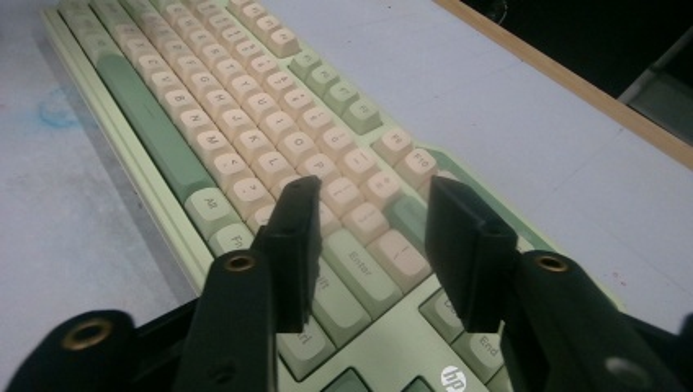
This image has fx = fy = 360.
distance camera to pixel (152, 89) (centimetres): 20.3
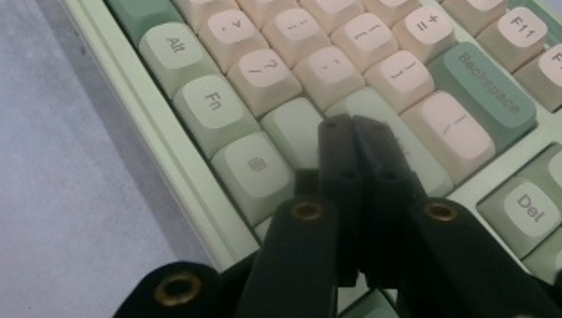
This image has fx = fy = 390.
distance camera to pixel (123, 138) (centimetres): 13.9
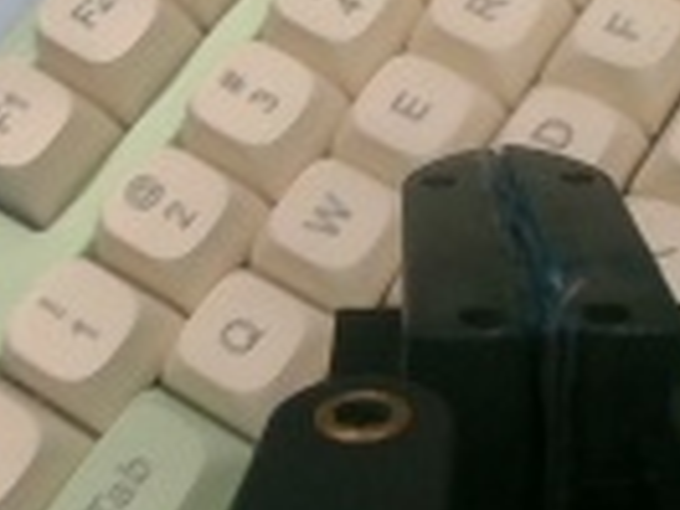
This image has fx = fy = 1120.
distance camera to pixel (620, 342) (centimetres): 8.1
